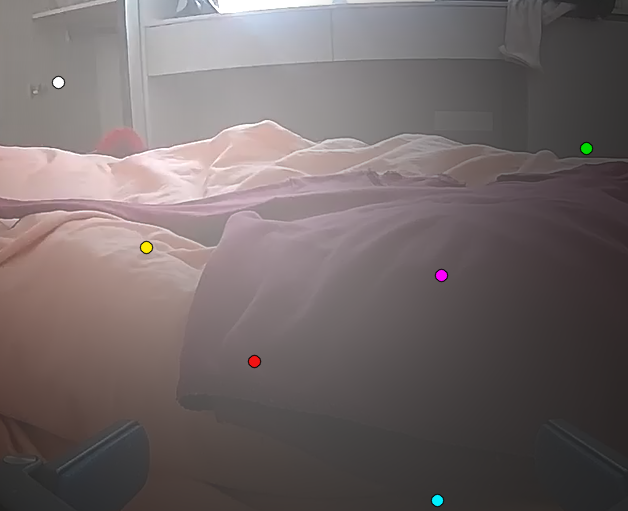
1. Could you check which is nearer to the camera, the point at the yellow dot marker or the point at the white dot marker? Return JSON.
{"result": "point at the yellow dot marker"}
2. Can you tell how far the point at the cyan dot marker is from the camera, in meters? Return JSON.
{"result_m": 0.307}
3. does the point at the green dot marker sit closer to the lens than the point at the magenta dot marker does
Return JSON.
{"result": false}
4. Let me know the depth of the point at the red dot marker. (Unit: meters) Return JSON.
{"result_m": 0.292}
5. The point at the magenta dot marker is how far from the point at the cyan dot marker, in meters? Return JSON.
{"result_m": 0.131}
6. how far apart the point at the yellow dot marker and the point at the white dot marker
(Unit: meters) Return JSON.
{"result_m": 2.285}
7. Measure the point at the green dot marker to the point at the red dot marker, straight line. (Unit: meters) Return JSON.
{"result_m": 2.003}
